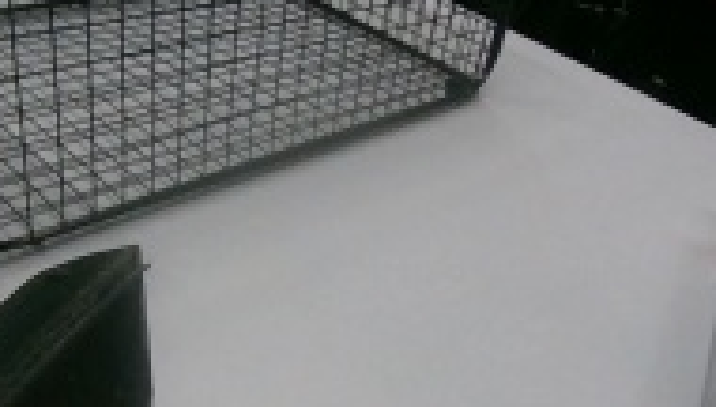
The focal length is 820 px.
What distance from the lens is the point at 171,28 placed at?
0.497 meters

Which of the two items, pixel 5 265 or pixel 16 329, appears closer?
pixel 16 329

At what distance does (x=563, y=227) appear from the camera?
1.261 ft

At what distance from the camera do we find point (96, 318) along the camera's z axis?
0.080 meters

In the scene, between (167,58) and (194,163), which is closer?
(194,163)

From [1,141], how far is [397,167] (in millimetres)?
180

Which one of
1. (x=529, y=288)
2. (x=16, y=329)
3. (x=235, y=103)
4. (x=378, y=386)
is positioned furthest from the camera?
(x=235, y=103)

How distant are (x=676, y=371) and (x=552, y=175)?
0.473ft

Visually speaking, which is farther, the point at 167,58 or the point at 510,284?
the point at 167,58

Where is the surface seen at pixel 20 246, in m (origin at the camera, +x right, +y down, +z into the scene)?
(-0.124, 0.016, 0.305)

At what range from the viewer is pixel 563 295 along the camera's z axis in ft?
1.115

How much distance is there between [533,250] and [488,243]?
0.021 meters

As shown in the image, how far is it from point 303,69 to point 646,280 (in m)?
0.226

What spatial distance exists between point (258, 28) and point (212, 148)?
154 mm

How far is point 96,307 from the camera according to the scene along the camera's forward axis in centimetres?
8.0

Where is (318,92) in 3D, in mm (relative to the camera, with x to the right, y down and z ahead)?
(-21, -60, 456)

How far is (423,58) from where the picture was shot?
0.514 meters

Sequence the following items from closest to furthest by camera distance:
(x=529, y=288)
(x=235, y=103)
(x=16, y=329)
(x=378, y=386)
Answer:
(x=16, y=329), (x=378, y=386), (x=529, y=288), (x=235, y=103)

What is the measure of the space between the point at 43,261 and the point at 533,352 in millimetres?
185

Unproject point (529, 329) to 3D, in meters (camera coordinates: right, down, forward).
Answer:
(0.067, 0.050, 0.317)

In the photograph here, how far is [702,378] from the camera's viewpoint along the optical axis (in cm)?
30.9

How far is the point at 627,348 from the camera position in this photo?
31.6 centimetres

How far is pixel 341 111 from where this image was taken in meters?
0.442
